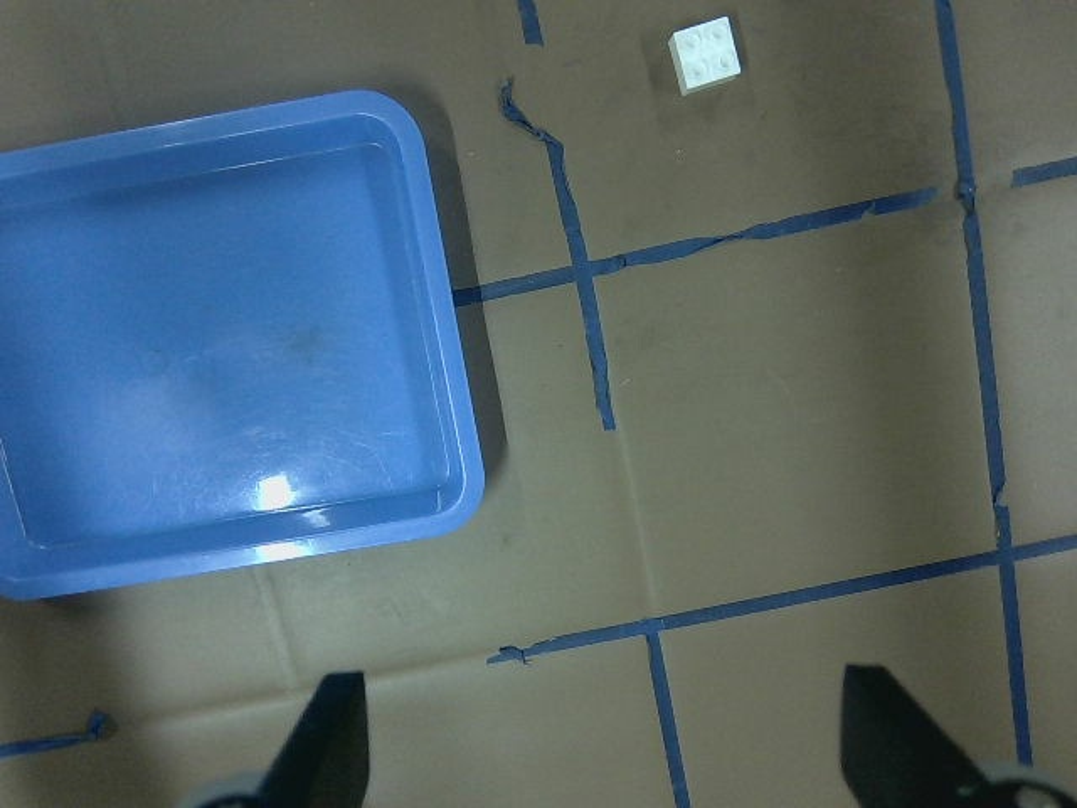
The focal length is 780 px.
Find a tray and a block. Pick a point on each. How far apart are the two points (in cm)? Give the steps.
Tray: pixel (217, 337), depth ~ 49.0 cm
Block: pixel (704, 54), depth ~ 43.9 cm
Gap across the image ~ 33.2 cm
Depth gap = 49.0 - 43.9 = 5.1 cm
Distance = sqrt(gap across the image**2 + depth gap**2) = sqrt(33.2**2 + 5.1**2) = 33.6 cm
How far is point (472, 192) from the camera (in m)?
0.474
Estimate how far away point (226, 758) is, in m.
0.545
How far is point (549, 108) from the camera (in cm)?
46.5
